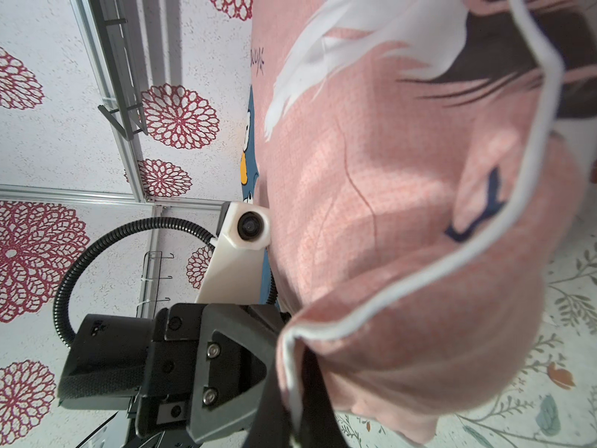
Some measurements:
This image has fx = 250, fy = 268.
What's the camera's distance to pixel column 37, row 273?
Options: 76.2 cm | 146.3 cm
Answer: 76.2 cm
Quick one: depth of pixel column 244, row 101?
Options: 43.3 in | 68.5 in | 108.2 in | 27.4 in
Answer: 27.4 in
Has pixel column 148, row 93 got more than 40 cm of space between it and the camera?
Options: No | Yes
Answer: Yes
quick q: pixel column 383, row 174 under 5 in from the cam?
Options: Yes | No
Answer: Yes
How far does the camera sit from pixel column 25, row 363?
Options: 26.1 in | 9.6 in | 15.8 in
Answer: 26.1 in
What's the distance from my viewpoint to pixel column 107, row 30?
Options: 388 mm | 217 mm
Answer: 388 mm
